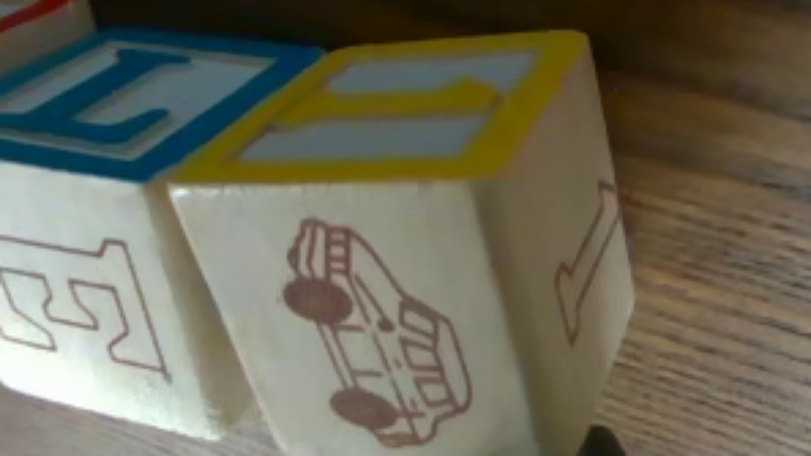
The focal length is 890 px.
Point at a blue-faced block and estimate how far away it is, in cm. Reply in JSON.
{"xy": [42, 159], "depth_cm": 7.9}
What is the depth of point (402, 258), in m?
0.069
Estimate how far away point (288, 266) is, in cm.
7.2
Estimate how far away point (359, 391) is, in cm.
7.7
